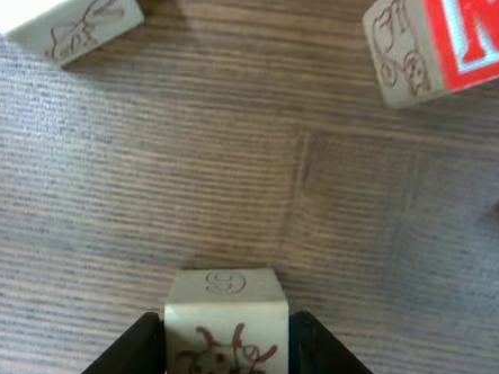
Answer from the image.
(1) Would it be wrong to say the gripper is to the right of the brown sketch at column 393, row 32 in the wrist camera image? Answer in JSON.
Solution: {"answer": "yes"}
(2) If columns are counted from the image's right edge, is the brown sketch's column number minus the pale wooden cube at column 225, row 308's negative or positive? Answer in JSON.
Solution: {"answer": "negative"}
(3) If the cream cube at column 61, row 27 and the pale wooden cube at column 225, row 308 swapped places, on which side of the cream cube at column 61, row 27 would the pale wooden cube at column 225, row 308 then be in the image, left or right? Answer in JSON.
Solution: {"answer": "left"}
